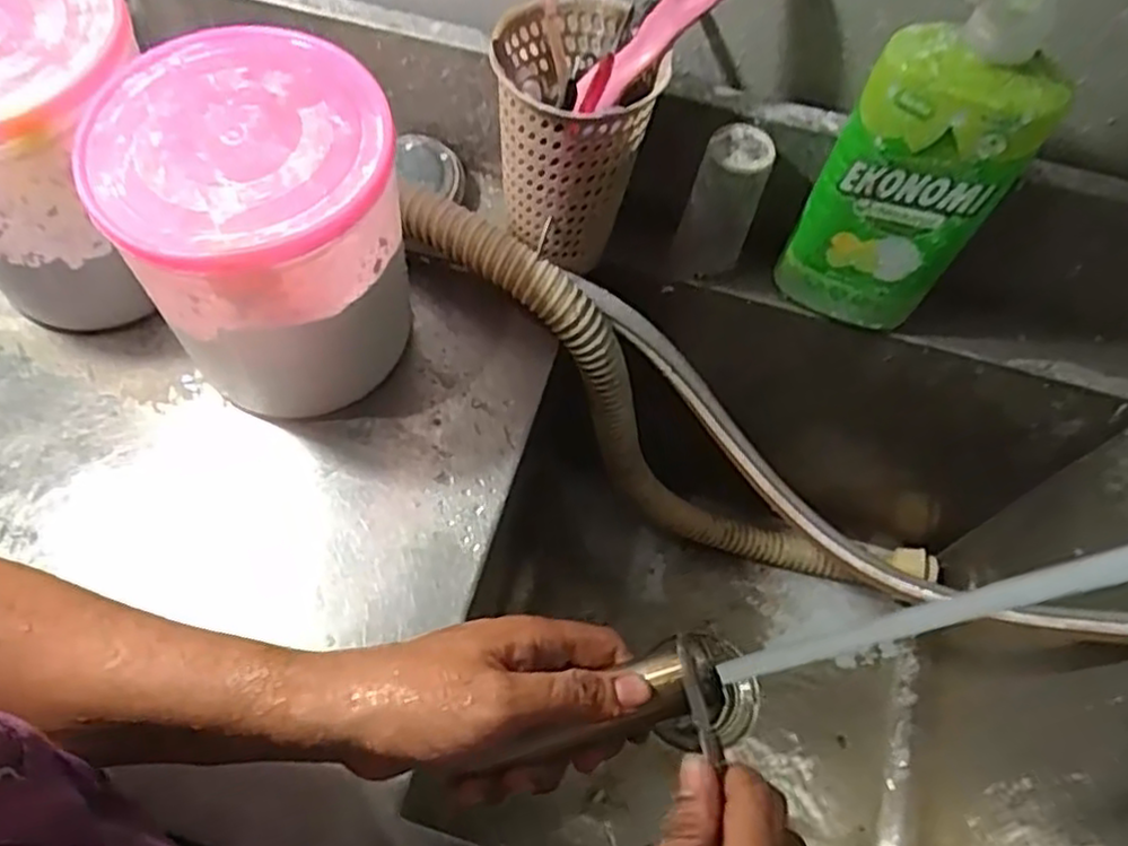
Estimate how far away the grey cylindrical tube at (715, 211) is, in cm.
52.9
